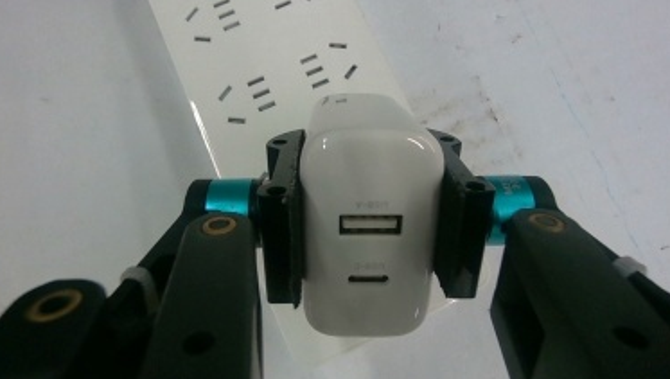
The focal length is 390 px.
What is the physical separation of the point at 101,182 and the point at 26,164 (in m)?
0.04

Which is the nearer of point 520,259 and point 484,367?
point 520,259

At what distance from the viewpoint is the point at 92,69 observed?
20.0 centimetres

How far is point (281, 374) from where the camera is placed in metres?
0.17

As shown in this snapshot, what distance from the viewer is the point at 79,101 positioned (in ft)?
0.65

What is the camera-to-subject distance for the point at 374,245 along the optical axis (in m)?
0.10

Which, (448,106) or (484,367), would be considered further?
(448,106)

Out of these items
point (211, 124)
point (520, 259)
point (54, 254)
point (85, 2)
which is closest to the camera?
point (520, 259)

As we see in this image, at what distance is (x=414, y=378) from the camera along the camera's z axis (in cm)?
17.6

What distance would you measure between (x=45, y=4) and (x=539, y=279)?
26.6 centimetres

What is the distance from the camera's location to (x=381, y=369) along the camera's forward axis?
0.579ft

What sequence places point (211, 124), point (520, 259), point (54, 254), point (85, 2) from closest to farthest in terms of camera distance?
1. point (520, 259)
2. point (211, 124)
3. point (54, 254)
4. point (85, 2)

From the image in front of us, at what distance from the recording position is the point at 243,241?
0.238ft

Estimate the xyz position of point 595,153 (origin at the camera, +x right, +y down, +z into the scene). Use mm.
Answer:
(127, -17, 191)

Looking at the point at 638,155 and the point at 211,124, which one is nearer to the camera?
the point at 211,124

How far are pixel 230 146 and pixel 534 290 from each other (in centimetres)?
12.7

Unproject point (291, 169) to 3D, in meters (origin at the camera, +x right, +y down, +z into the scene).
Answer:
(-0.010, -0.005, 0.095)

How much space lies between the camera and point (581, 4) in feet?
0.67

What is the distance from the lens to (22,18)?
20.6 centimetres

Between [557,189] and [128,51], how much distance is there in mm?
228

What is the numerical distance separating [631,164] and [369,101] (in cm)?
15.3

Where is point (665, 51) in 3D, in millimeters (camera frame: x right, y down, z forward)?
(168, -70, 199)

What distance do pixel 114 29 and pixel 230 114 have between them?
100mm
